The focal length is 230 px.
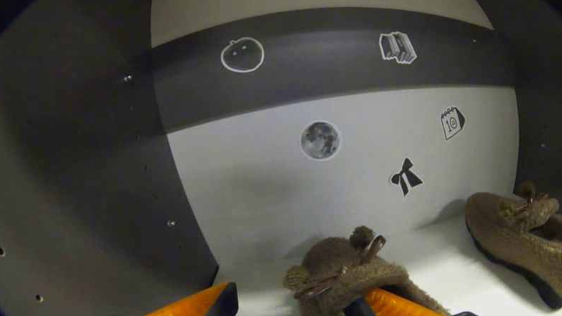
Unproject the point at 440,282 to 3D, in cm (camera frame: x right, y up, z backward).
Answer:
(16.9, -14.4, -16.1)

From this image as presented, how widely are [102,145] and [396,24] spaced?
0.329 metres

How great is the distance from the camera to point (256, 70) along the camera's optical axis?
0.226 m

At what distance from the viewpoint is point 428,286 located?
0.532 ft

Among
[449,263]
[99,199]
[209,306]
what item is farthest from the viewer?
[449,263]

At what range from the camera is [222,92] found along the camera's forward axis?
23.3 centimetres

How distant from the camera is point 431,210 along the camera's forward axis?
256 millimetres

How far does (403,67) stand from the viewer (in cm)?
21.6

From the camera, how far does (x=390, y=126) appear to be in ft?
0.768

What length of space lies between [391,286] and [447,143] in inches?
8.77

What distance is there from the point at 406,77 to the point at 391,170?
0.128 meters

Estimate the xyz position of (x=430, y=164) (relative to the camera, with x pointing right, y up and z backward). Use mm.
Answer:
(187, -5, -242)

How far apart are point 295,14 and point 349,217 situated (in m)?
0.281

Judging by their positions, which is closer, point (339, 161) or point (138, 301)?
point (138, 301)

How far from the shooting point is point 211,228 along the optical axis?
26.6cm

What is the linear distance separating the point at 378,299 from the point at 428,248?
18.6 cm

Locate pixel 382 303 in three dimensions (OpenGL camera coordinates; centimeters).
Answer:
(5.6, -8.9, -9.1)

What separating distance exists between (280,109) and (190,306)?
0.212m

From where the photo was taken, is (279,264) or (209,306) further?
(279,264)

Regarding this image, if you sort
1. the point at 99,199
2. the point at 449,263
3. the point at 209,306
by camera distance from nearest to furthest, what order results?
the point at 209,306 < the point at 99,199 < the point at 449,263

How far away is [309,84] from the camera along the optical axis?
8.97 inches

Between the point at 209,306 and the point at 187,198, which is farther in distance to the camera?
the point at 187,198

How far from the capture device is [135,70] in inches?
7.36
